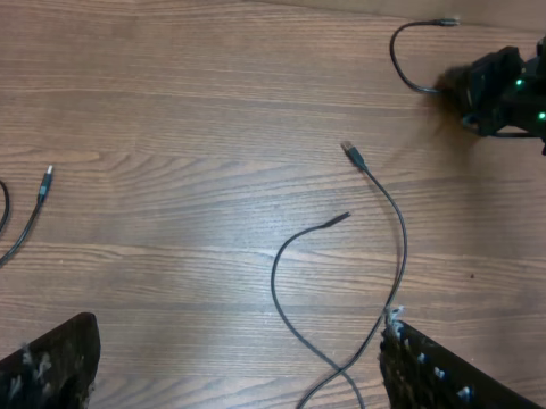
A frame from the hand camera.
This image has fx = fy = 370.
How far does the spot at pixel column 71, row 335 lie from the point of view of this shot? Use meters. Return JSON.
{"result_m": 0.076}
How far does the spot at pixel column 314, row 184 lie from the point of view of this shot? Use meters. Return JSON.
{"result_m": 0.527}
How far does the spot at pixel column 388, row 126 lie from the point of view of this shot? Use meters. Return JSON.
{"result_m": 0.565}
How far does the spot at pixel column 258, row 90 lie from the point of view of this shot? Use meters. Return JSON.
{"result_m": 0.537}
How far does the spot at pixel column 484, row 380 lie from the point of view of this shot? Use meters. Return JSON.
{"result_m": 0.067}
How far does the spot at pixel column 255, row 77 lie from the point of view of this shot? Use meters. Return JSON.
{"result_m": 0.540}
